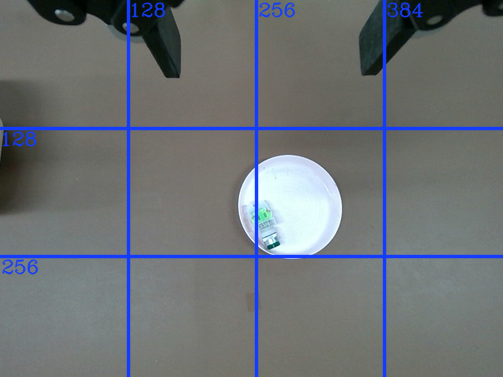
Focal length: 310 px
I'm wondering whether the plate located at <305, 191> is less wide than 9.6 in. Yes.
